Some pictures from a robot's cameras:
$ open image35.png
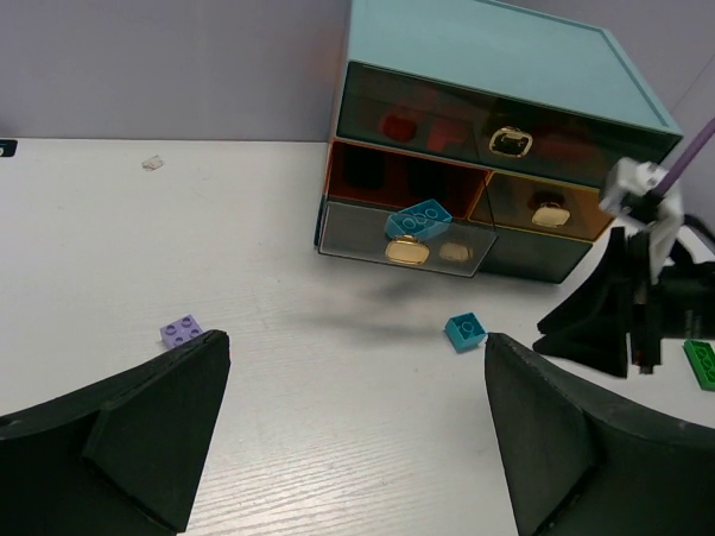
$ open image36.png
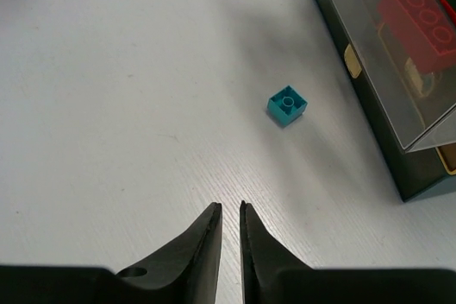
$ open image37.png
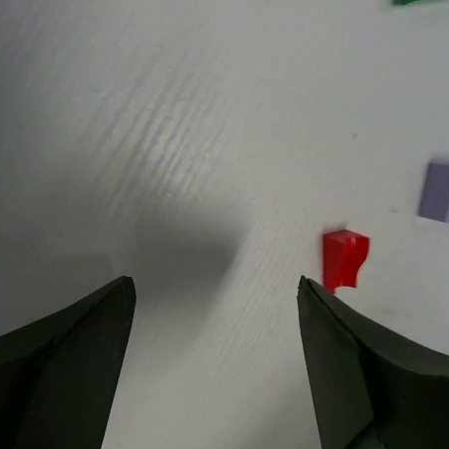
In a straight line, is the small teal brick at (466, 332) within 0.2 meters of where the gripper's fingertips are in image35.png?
Nope
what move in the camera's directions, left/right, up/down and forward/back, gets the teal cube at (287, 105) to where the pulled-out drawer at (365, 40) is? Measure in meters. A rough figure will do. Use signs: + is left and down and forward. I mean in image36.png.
[-0.03, -0.01, -0.15]
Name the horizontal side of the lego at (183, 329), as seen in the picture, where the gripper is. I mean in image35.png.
right
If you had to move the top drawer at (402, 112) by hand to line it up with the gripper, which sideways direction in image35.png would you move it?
left
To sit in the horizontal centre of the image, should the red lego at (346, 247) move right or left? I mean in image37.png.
left
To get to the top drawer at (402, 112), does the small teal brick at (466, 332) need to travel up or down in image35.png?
up
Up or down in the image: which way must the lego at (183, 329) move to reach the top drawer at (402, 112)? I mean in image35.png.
up
